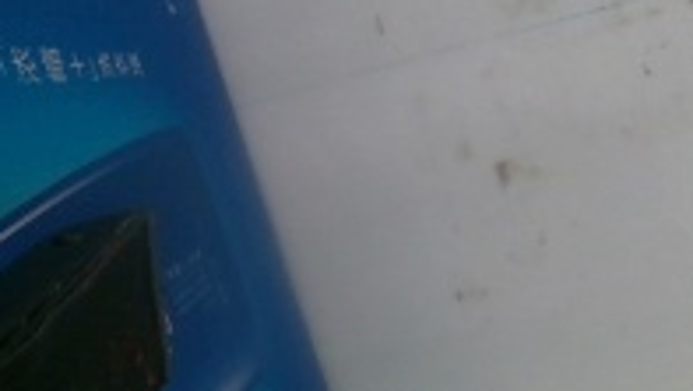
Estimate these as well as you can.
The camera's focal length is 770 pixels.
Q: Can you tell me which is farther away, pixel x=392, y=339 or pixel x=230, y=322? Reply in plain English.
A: Pixel x=392, y=339 is farther.
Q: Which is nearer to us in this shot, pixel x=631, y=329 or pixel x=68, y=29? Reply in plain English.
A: Pixel x=68, y=29 is in front.
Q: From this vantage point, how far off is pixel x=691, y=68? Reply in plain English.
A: About 21.9 cm from the camera.
